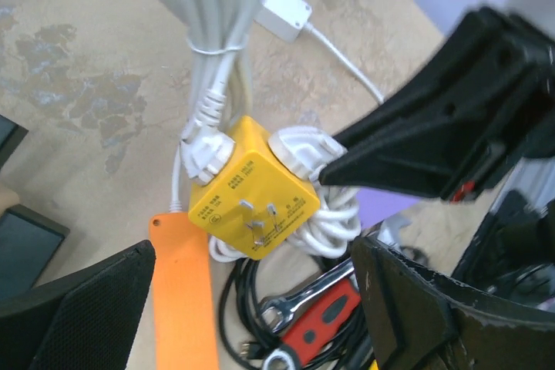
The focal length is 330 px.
If the robot collected items in top-down order as shown in the photo, which of the yellow cube adapter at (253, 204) or the white plug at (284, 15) would be collected later?
=> the yellow cube adapter
After mirroring the image left-to-right, which would appear higher, the yellow cube adapter or the white plug?
=> the white plug
